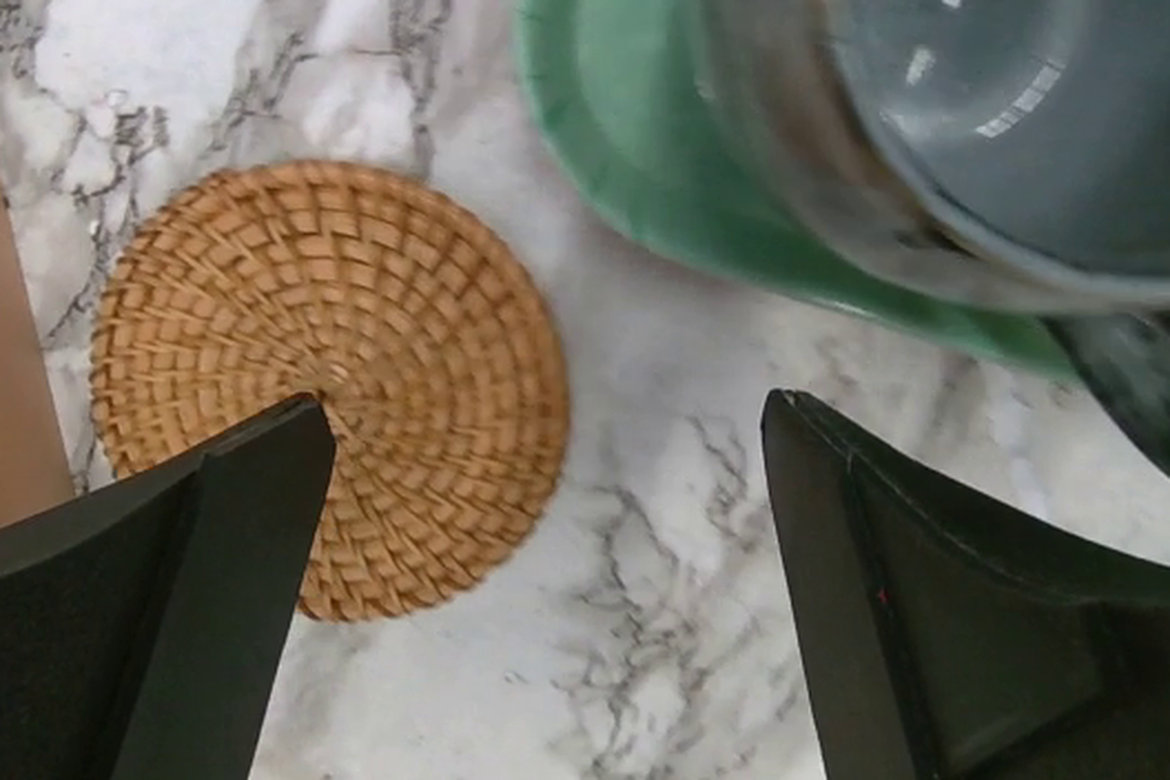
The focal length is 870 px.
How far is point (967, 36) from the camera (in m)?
0.167
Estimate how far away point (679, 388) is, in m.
0.193
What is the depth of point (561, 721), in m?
0.214
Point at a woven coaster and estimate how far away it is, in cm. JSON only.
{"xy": [340, 282], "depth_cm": 18.5}
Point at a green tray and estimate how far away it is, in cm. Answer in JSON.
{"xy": [606, 60], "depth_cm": 17.4}
